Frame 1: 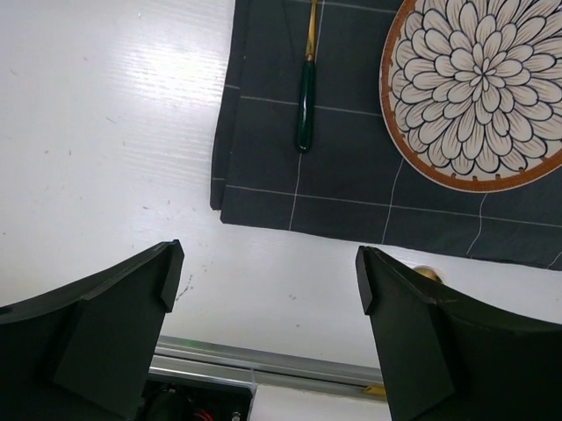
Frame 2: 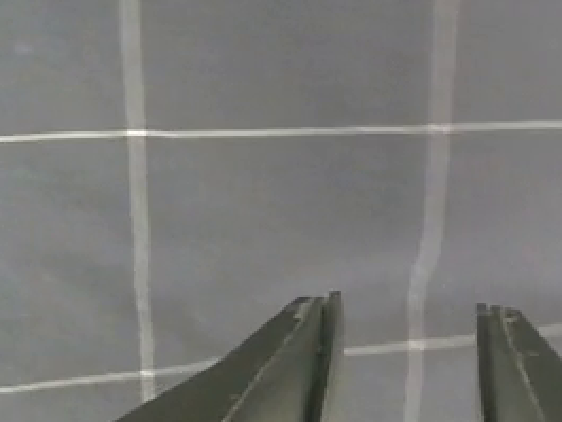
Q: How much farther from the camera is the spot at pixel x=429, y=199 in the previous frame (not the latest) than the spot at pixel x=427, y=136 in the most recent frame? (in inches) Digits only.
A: 2.5
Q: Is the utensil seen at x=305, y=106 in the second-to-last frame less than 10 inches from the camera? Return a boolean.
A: false
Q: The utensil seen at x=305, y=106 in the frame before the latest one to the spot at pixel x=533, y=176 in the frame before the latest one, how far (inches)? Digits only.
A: 8.6
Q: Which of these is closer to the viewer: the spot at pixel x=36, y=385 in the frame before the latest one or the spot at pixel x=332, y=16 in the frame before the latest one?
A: spot at pixel x=36, y=385 in the frame before the latest one
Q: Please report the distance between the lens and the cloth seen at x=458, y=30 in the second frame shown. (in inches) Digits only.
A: 10.8
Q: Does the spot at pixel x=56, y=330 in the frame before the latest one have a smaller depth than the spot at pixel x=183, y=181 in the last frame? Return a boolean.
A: true
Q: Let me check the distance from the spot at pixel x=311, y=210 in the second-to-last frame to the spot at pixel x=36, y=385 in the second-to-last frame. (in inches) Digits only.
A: 11.8
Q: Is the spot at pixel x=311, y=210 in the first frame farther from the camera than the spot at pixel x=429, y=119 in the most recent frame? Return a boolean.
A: true
